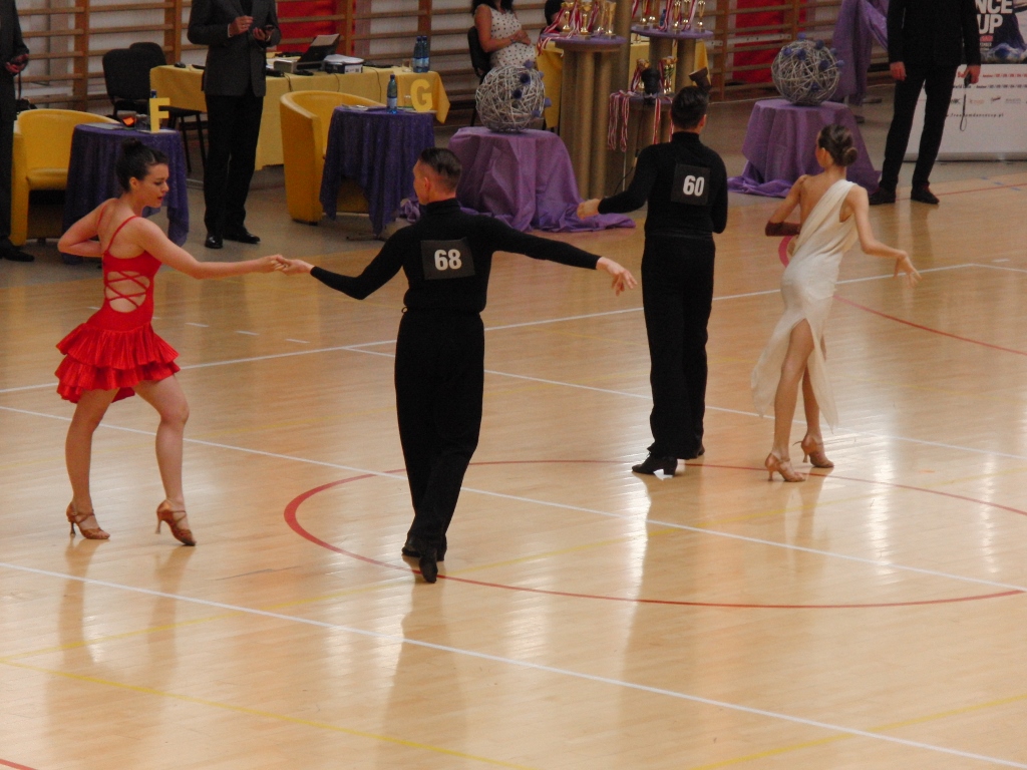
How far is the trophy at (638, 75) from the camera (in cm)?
4320.0
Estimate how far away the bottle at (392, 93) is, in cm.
4030.9
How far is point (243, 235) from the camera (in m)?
39.872
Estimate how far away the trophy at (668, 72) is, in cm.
4320.0
